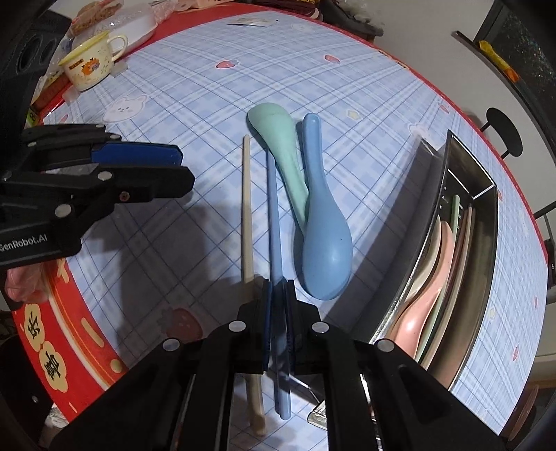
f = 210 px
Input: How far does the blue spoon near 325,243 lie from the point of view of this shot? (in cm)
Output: 12.5 cm
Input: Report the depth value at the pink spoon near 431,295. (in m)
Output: 0.121 m
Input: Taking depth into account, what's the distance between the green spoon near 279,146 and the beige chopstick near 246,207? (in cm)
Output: 5.5 cm
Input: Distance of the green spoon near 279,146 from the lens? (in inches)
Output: 6.1 in
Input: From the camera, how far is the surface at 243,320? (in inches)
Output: 3.4 in
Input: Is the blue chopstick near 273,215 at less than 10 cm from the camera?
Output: no
